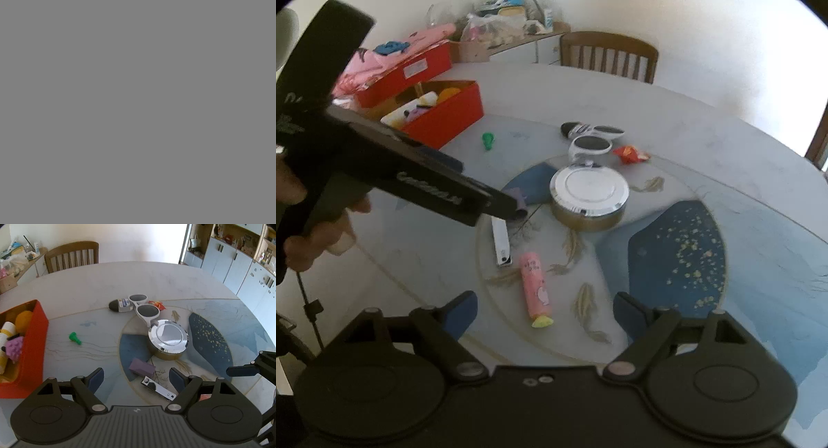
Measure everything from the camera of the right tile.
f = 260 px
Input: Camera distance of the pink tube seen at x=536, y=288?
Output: 189 millimeters.
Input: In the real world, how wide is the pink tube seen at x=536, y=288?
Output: 16 millimeters.
